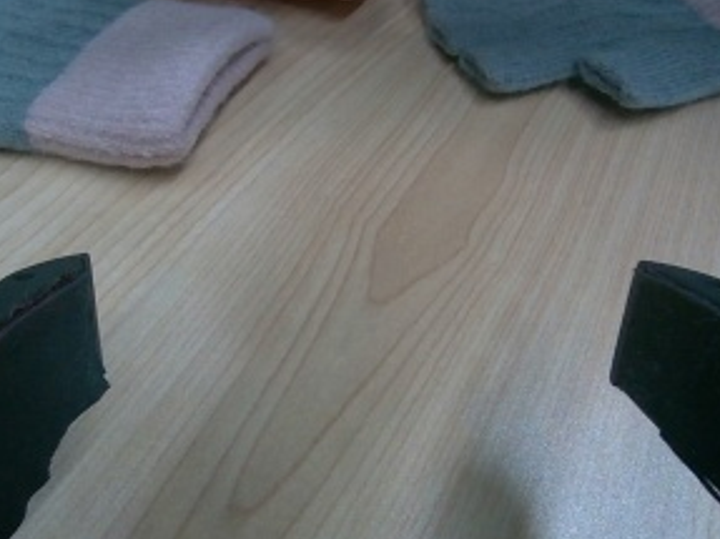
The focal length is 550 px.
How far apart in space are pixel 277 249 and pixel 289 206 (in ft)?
0.054

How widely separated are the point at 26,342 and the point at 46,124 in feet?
0.376

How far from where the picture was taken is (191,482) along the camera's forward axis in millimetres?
108

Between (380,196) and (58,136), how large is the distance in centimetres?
9.8

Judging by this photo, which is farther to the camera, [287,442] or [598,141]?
[598,141]

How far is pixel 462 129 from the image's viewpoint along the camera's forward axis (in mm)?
186

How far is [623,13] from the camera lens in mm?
214

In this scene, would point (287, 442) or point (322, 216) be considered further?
point (322, 216)

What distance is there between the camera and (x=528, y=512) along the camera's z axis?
112mm

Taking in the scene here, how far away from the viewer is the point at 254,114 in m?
0.182

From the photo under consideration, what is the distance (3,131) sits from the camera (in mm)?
154

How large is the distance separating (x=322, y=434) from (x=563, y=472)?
0.166 ft

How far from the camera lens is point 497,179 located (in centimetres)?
17.2

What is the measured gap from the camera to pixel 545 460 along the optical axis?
0.391 feet

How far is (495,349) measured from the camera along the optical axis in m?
0.134

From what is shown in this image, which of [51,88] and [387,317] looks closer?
[387,317]

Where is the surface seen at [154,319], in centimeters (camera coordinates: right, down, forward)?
(-5.1, 1.2, 13.0)

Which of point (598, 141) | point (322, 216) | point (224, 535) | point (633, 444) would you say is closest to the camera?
point (224, 535)

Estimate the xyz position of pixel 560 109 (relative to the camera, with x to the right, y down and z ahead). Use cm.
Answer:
(6.9, -5.6, 19.7)

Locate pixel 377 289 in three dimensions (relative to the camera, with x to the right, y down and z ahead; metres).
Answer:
(0.004, 0.005, 0.142)

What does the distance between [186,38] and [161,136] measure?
45 millimetres

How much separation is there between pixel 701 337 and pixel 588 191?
0.102 meters

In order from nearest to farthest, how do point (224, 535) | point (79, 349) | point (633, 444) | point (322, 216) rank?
point (79, 349), point (224, 535), point (633, 444), point (322, 216)
